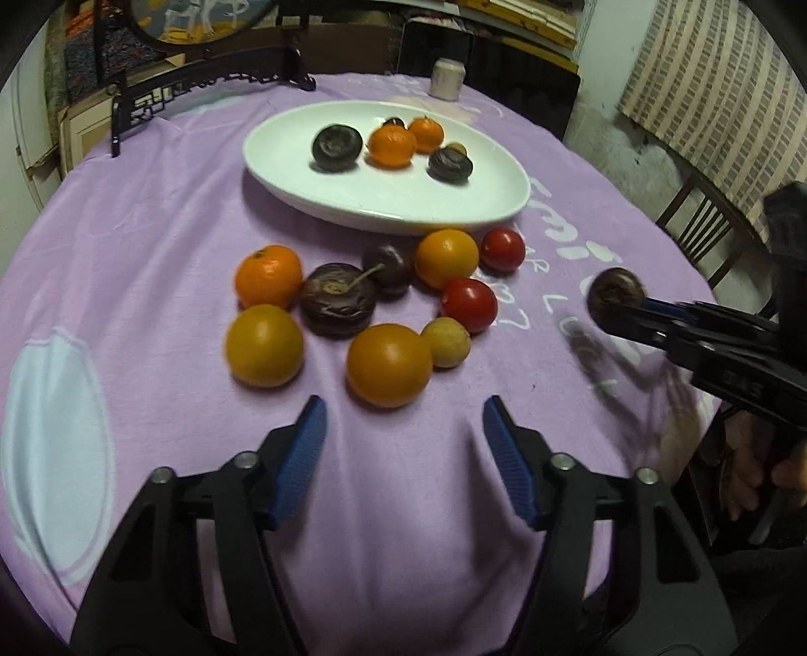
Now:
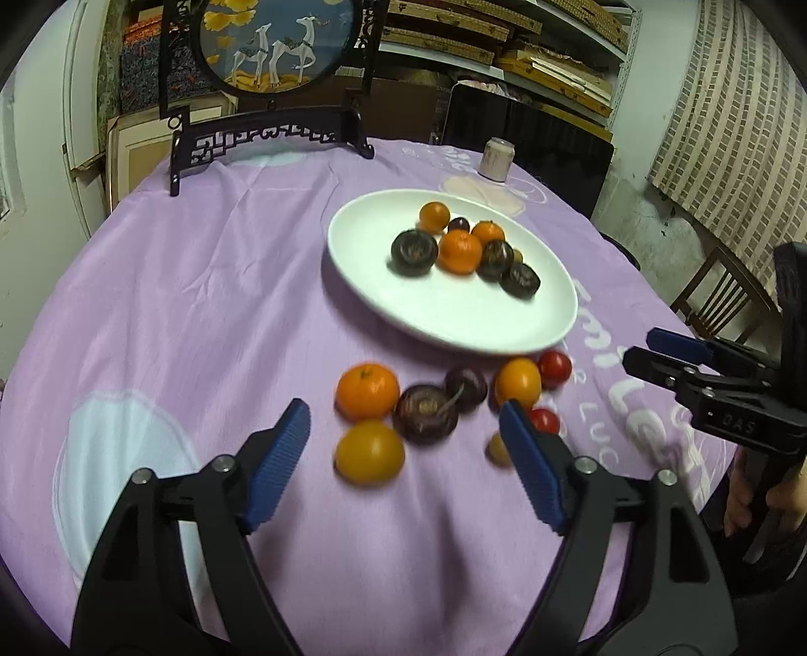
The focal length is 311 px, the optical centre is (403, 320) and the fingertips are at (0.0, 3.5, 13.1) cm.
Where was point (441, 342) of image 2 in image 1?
[359, 218]
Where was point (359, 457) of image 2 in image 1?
[241, 343]
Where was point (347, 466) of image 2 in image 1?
[231, 358]
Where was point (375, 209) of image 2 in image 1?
[302, 121]
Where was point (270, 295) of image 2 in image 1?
[185, 207]
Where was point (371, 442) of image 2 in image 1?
[257, 326]
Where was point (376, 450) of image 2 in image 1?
[262, 335]
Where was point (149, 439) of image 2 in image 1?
[65, 370]
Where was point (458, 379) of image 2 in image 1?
[374, 255]
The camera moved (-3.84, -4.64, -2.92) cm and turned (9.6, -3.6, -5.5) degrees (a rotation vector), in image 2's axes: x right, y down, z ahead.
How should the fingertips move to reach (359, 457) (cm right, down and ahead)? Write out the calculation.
In image 1: (241, 343)
Lens distortion: too large to triangulate
Estimated depth ≈ 14.5 cm
Right of the camera ≈ -2.2 cm
Down from the camera ≈ 6.9 cm
Offset = (right, down, depth) - fingertips = (-2.2, 6.9, 14.5) - (0.0, 3.5, 13.1) = (-2.2, 3.4, 1.4) cm
Would closing now pinch that exact spot? no
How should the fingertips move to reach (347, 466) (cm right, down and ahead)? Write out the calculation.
In image 1: (231, 358)
Lens distortion: too large to triangulate
Estimated depth ≈ 14.5 cm
Right of the camera ≈ -2.9 cm
Down from the camera ≈ 7.5 cm
Offset = (right, down, depth) - fingertips = (-2.9, 7.5, 14.5) - (0.0, 3.5, 13.1) = (-2.9, 4.0, 1.4) cm
Would closing now pinch that exact spot? no
